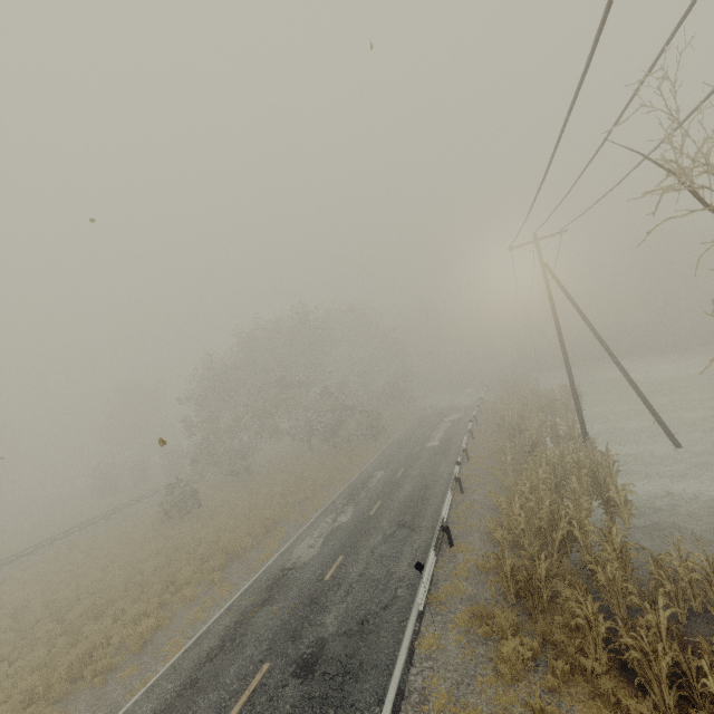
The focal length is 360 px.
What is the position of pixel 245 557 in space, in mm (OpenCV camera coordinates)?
(-5330, 9615, 17141)

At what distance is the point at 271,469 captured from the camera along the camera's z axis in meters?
33.9

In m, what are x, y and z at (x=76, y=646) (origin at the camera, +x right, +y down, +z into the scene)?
(-10.09, 10.41, 12.84)

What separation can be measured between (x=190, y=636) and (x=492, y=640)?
9894 mm

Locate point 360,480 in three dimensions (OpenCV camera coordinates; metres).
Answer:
(0.26, 8.26, 23.91)

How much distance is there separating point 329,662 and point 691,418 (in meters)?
24.8

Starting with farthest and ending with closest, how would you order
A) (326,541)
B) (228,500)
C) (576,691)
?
(228,500), (326,541), (576,691)

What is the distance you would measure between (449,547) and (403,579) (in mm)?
2515

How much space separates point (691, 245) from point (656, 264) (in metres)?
5.90

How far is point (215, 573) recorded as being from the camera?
607 inches

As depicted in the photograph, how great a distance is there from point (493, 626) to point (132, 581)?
17.1 meters

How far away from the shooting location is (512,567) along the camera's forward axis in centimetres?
1005

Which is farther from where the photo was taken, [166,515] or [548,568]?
[166,515]

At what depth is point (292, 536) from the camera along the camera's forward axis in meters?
18.2

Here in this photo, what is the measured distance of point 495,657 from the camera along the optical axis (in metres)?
8.27

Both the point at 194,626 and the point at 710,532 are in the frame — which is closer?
the point at 710,532

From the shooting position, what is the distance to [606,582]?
8.98 meters

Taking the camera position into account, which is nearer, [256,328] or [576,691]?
[576,691]

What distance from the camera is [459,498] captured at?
696 inches

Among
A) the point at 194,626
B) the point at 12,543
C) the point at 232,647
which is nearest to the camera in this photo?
the point at 232,647

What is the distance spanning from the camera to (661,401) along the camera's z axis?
27.1m

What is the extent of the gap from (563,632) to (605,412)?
23928 mm
